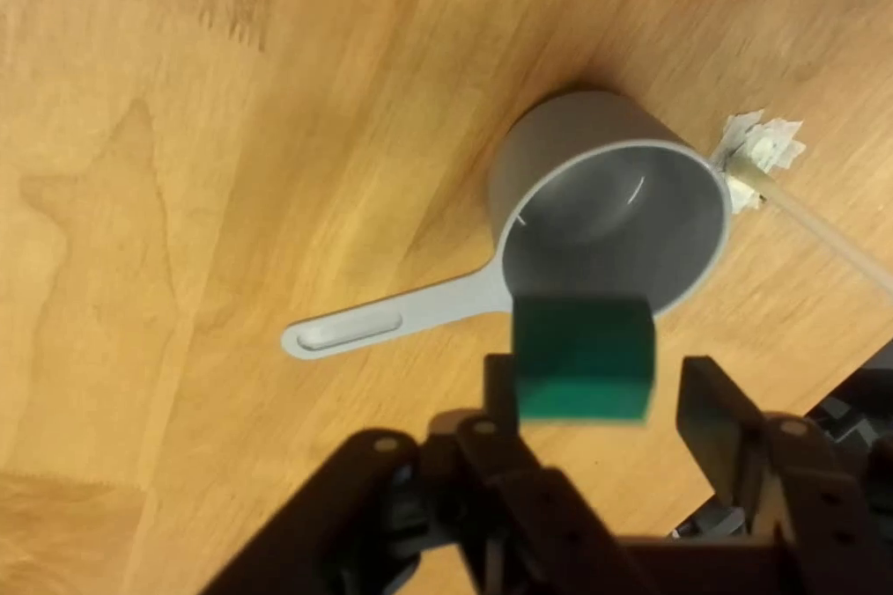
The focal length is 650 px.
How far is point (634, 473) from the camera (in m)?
0.444
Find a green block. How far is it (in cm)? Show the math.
Location: (580, 337)
Endpoints: (515, 360), (655, 361)
Span in pixels = sqrt((655 - 515)^2 + (361 - 360)^2) = 140 px
True span: about 3.5 cm
Depth = focal length * true span / span in pixels = 650 * 3.5 / 140 = 16.2 cm
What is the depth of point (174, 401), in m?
0.332
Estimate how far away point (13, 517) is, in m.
0.376
